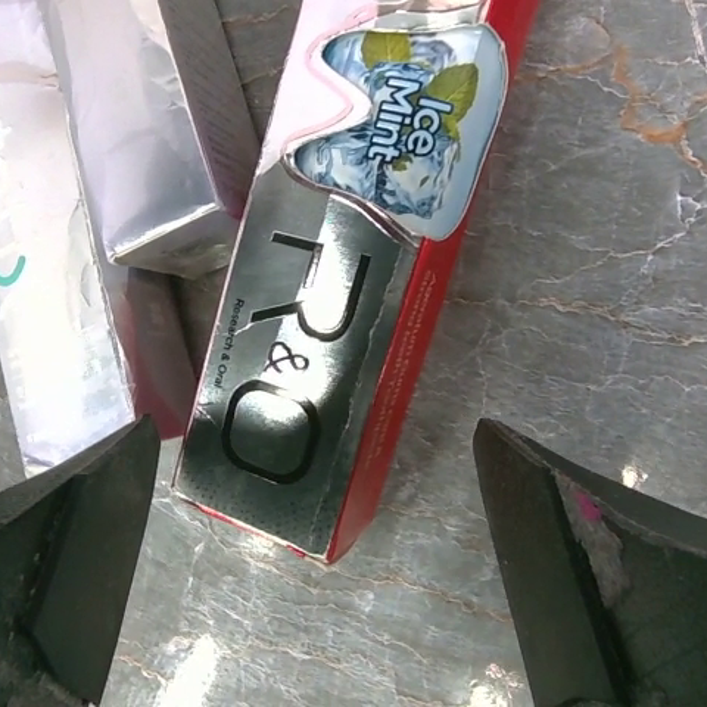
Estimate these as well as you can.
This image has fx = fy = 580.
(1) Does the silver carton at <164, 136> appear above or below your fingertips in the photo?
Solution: Above
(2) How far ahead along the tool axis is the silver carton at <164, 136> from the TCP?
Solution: 57 millimetres
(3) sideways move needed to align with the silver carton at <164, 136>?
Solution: Left: 38 millimetres
